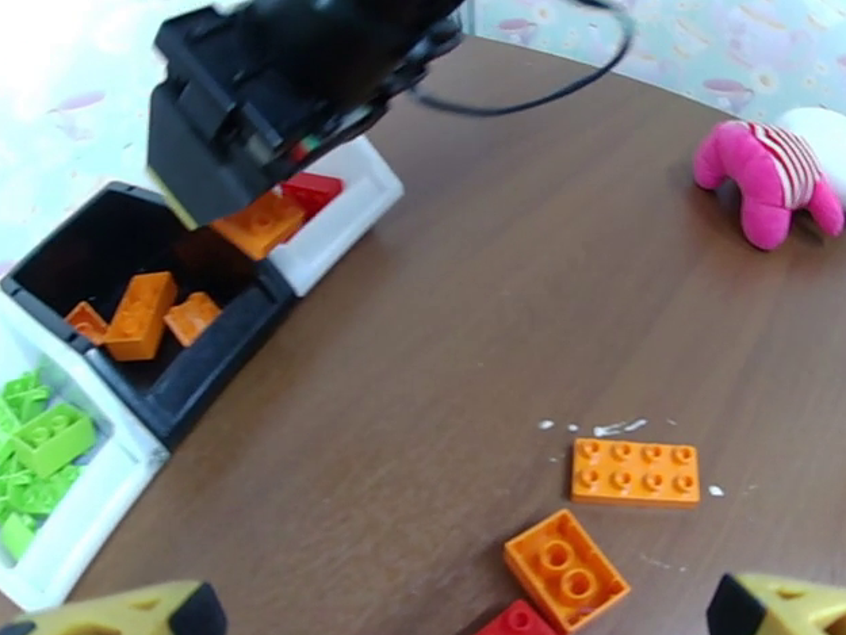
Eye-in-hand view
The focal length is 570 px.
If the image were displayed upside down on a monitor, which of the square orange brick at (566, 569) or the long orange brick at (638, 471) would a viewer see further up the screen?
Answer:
The square orange brick
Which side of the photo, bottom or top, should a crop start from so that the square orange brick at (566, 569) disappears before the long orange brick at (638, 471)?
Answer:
Bottom
